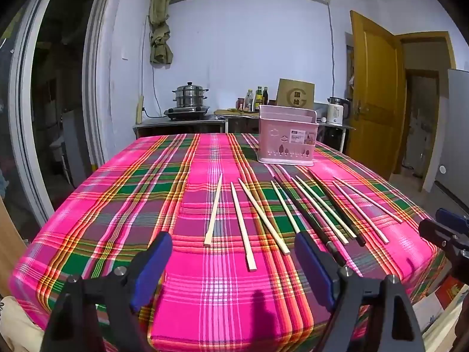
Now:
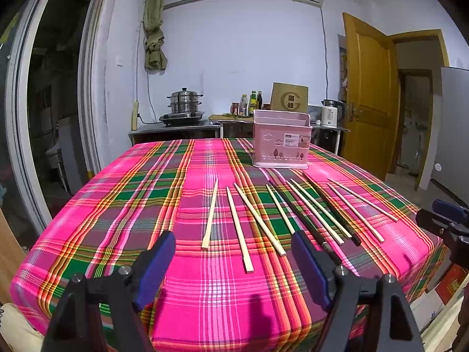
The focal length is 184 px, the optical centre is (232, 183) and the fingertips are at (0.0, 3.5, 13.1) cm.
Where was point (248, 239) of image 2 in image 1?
[252, 237]
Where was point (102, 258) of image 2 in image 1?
[102, 252]
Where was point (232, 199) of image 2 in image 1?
[236, 194]
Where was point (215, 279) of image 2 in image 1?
[216, 277]
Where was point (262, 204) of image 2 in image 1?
[267, 201]
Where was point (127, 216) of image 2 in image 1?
[129, 210]
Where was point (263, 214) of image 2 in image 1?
[267, 211]
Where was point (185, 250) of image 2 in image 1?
[187, 246]
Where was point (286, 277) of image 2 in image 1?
[289, 277]
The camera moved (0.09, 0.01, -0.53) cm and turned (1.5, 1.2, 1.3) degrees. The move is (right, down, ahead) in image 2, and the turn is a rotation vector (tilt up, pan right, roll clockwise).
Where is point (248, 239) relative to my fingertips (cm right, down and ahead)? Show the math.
Same point in image 1: (252, 237)
Lens distortion: small
Corrected for the turn = (252, 237) rotated by (-1.5, -1.2, -1.3) degrees = (250, 242)
Shift in y = 242 - 239 = 3 px, too small to triangulate
Depth by eye: about 21.8 cm
Right of the camera: about 2.0 cm
Down from the camera: about 6.9 cm
From the fingertips = (right, down, depth) - fingertips = (2.0, 6.9, 21.8) - (0.0, 3.5, 13.1) = (2.0, 3.4, 8.7) cm
Would the fingertips close on that exact spot? no
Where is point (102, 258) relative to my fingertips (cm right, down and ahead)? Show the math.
Same point in image 1: (102, 252)
Lens distortion: too large to triangulate
Depth by eye: about 16.8 cm
Right of the camera: about -15.8 cm
Down from the camera: about 9.0 cm
From the fingertips = (right, down, depth) - fingertips = (-15.8, 9.0, 16.8) - (0.0, 3.5, 13.1) = (-15.8, 5.5, 3.7) cm
Would the fingertips close on that exact spot? no
